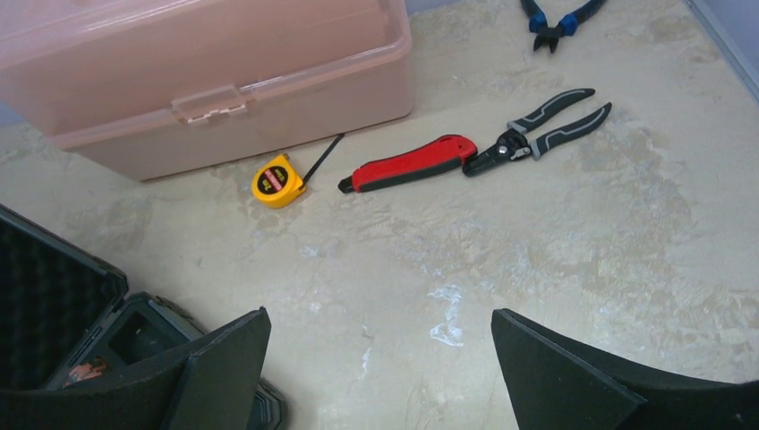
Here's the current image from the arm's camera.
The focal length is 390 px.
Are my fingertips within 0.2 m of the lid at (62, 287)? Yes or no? No
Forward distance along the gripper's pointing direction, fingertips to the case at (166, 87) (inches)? Approximately 11.7 in.
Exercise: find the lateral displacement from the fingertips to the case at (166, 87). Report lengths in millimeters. My estimate is 216 mm left.
